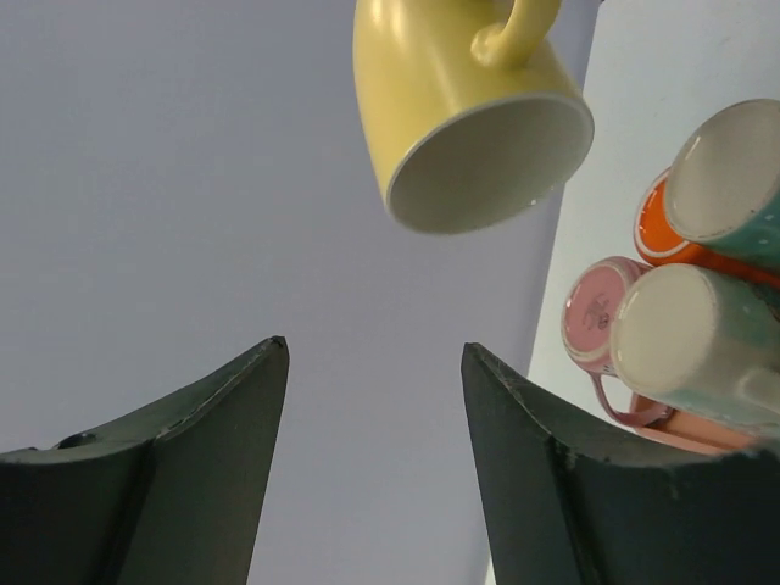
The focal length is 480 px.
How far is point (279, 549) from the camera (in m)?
0.58
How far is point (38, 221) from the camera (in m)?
0.53
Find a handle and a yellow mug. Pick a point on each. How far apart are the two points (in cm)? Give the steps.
Handle: pixel (507, 45), depth ~ 14.2 cm
Yellow mug: pixel (475, 76), depth ~ 15.0 cm
Gap across the image ~ 1.0 cm
Depth gap = 15.0 - 14.2 = 0.8 cm
Total distance = sqrt(gap across the image**2 + depth gap**2) = sqrt(1.0**2 + 0.8**2) = 1.3 cm
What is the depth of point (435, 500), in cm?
63.9
